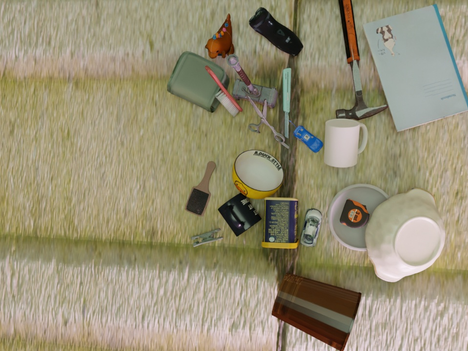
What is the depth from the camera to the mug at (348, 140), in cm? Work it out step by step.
Edges: (345, 118), (345, 168)
Actual span across the line of sight ≈ 11.0 cm
Span in the image = 168 − 118 = 50 px
Focal length ≈ 450 px
Distance = focal length × actual span ÷ span in the image = 450 × 11.0 ÷ 50 = 99.0 cm
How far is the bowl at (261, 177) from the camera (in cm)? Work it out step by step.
Edges: (232, 174), (283, 174)
Actual span across the line of sight ≈ 11.8 cm
Span in the image = 283 − 232 = 51 px
Distance = focal length × actual span ÷ span in the image = 450 × 11.8 ÷ 51 = 104.1 cm
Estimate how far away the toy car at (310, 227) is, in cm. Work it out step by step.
Edges: (315, 208), (307, 246)
Actual span across the line of sight ≈ 9.0 cm
Span in the image = √((315 − 307)² + (246 − 208)²) = 39 px
Distance = focal length × actual span ÷ span in the image = 450 × 9.0 ÷ 39 = 103.8 cm
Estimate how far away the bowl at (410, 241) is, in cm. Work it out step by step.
Edges: (366, 251), (443, 221)
Actual span across the line of sight ≈ 17.6 cm
Span in the image = √((443 − 366)² + (251 − 221)²) = 83 px
Distance = focal length × actual span ÷ span in the image = 450 × 17.6 ÷ 83 = 95.4 cm
